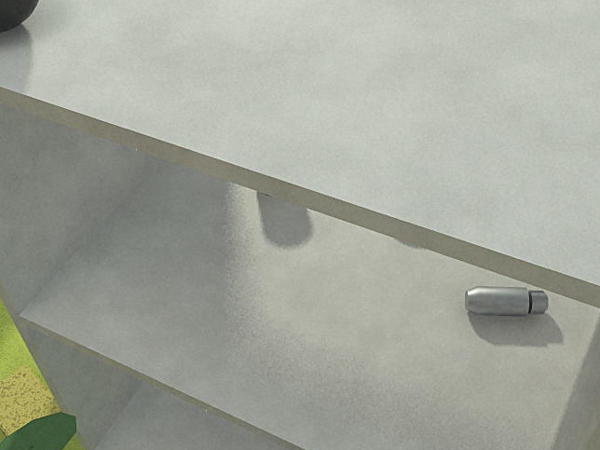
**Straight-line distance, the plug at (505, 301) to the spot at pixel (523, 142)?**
229 millimeters.

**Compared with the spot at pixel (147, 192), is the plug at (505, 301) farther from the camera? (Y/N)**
N.

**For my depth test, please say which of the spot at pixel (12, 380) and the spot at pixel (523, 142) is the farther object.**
The spot at pixel (12, 380).

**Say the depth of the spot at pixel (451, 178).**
279 millimeters.

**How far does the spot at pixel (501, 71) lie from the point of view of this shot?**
324 millimeters.

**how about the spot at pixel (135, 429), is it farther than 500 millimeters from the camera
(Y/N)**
Y.

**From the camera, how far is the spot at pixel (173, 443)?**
693 millimeters.

